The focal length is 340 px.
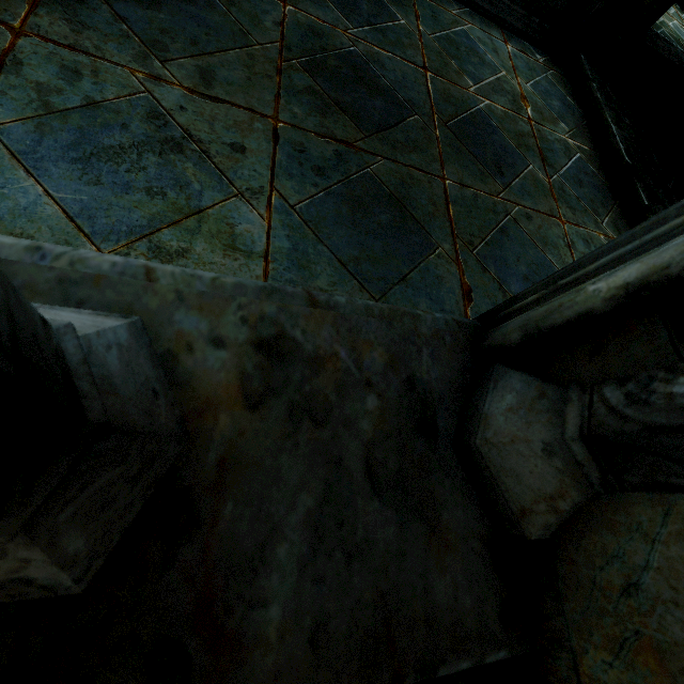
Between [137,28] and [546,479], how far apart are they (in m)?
3.12

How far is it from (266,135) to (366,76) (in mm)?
1298

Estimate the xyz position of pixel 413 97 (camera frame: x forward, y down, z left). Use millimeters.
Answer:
(3021, -2158, -628)

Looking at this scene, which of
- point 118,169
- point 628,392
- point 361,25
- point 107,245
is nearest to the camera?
point 628,392

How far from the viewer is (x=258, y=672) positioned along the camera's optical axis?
52 cm

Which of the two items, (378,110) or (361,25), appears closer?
(378,110)

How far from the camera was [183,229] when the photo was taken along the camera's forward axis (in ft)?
5.80

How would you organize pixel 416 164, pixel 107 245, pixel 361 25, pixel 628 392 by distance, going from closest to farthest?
1. pixel 628 392
2. pixel 107 245
3. pixel 416 164
4. pixel 361 25

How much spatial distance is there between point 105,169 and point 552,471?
7.27 ft

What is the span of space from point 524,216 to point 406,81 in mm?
1605

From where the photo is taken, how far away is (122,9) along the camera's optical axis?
2.12 m

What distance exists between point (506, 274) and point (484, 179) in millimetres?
972

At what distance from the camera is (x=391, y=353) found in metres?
0.81

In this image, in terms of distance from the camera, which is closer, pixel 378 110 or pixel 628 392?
pixel 628 392

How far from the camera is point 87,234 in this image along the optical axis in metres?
1.58

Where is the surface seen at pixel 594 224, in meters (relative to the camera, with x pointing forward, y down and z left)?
(3.48, -1.19, -2.57)

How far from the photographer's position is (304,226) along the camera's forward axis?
6.79 feet

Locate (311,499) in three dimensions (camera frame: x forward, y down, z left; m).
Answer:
(0.63, 0.29, 0.06)

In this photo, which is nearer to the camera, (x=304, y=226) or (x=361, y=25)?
(x=304, y=226)

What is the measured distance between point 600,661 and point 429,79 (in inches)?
159

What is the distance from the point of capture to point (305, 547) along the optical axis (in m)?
0.60

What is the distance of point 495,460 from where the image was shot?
2.28 feet

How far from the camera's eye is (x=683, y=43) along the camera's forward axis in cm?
553
